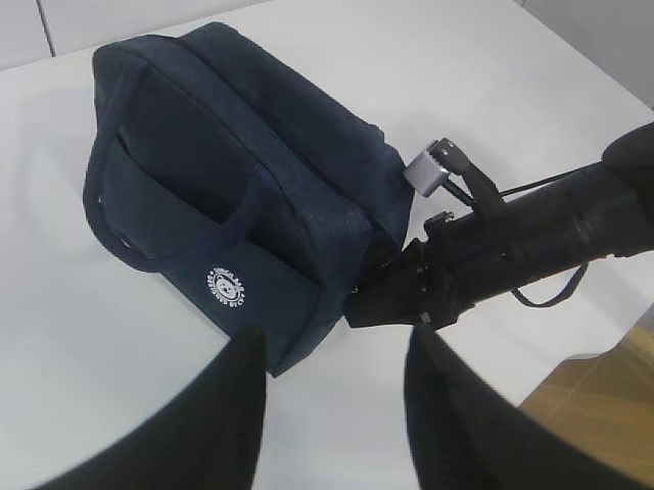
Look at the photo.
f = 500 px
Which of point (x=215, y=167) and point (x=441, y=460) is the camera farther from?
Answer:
point (x=215, y=167)
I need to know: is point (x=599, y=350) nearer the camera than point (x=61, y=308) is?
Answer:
no
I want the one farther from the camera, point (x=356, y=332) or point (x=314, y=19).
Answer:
point (x=314, y=19)
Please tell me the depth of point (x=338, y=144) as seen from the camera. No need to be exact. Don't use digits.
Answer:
thirty-one centimetres
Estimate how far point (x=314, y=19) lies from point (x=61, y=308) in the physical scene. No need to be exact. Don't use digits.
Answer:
forty-eight centimetres
